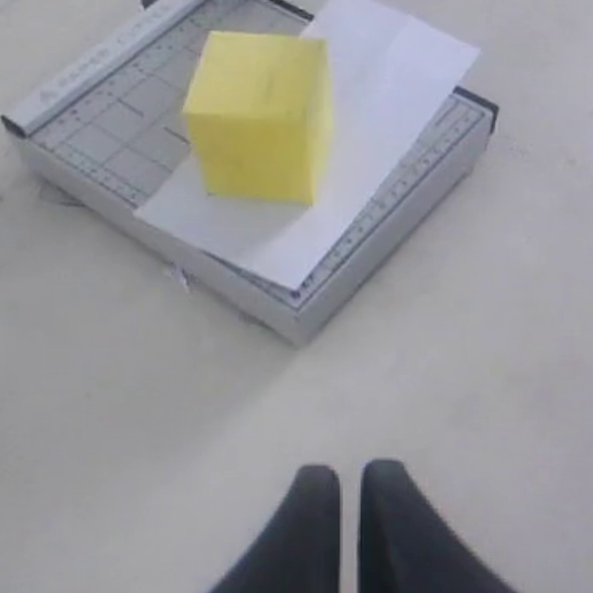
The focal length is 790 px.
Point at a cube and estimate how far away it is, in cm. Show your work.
Pixel: (260, 112)
Opposite edges: (248, 199), (266, 34)
Span in pixels = √((266 - 248)² + (199 - 34)²) = 166 px
Physical span ≈ 7.9 cm
Distance = focal length × physical span / span in pixels = 790 × 7.9 / 166 = 37.6 cm
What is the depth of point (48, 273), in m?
0.44
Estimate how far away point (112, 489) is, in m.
0.37
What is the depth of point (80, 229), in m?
0.45
